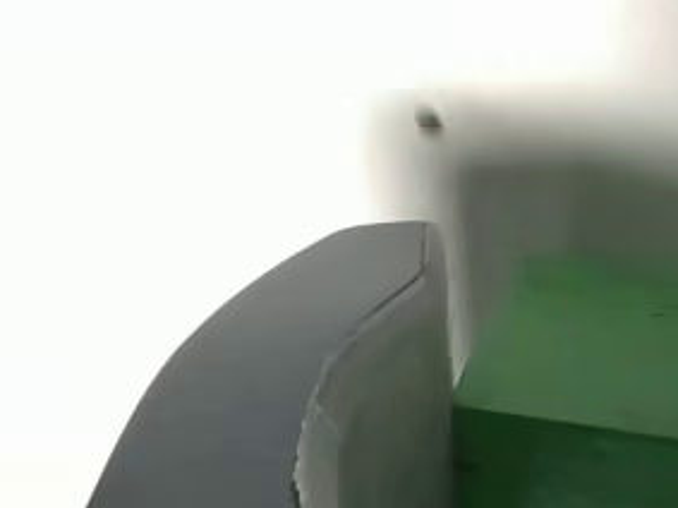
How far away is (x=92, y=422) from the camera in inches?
9.53

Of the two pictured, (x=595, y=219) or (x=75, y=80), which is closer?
(x=595, y=219)

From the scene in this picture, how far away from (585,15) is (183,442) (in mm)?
92

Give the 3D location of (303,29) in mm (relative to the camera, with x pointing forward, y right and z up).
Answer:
(162, -6, 37)

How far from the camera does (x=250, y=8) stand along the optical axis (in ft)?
0.54

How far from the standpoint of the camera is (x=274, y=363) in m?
0.09

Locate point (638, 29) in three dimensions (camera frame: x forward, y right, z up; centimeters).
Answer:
(13.9, 4.5, 3.4)

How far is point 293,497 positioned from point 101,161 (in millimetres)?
130

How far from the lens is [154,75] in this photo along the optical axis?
0.18 metres

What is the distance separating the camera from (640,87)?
0.469 feet

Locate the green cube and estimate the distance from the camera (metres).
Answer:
(609, 439), 0.106 metres

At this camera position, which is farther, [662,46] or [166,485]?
[662,46]

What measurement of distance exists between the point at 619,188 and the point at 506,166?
0.02 meters

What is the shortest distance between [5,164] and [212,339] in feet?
0.40

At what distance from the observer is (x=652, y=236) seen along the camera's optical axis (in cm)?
15.5

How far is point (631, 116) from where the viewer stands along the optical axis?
5.74 inches

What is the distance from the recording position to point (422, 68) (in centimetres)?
15.6

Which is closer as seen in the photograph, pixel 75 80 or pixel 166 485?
pixel 166 485
